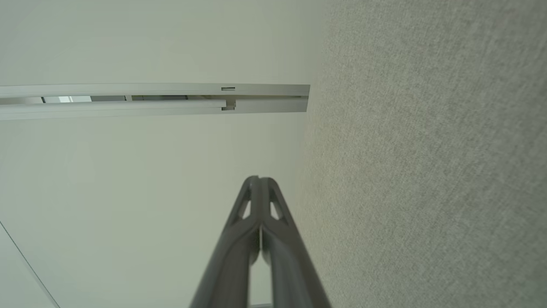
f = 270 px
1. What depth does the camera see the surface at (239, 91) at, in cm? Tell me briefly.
The z-distance from the camera to the surface at (239, 91) is 49.2 centimetres.
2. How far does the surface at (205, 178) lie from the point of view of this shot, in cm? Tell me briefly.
From where the picture was taken, the surface at (205, 178) is about 57.5 centimetres away.
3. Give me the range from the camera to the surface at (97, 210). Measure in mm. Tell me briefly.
Along the camera's viewing axis, the surface at (97, 210) is 577 millimetres out.
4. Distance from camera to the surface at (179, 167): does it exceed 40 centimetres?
Yep.
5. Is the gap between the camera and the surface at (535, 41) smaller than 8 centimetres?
Nope.
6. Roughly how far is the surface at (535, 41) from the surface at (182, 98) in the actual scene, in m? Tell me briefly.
As the crow flies, the surface at (535, 41) to the surface at (182, 98) is 0.462 metres.
